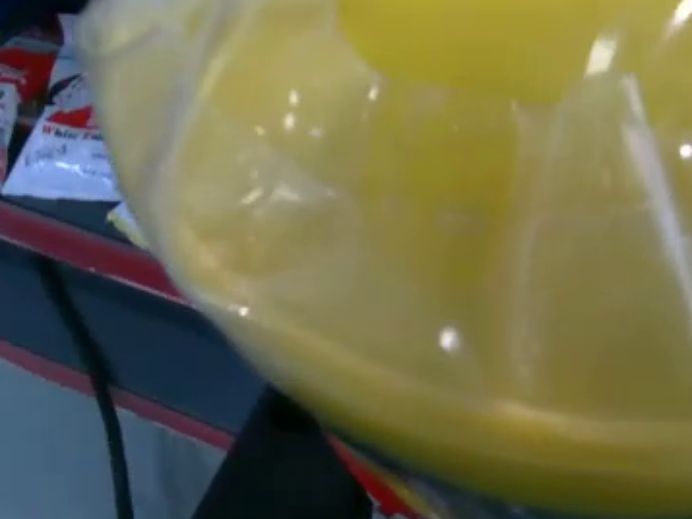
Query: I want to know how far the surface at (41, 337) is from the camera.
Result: 1.084 meters
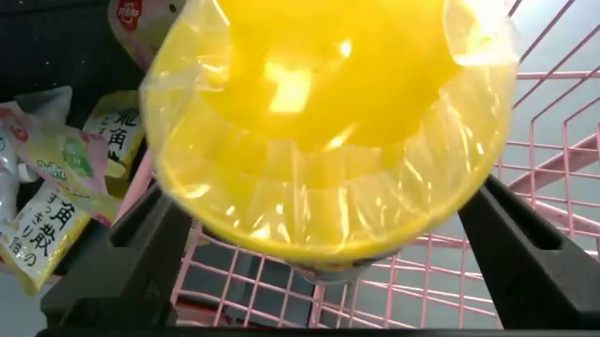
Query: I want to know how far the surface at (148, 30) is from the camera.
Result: 0.296 meters
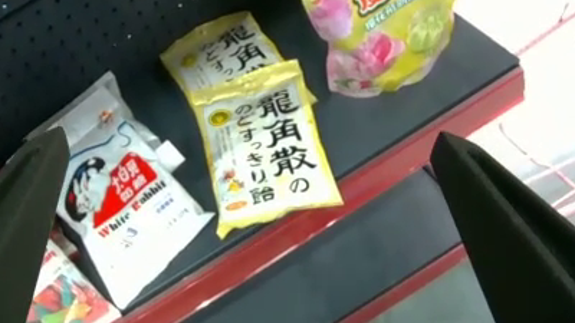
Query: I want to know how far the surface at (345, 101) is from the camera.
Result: 0.562 meters
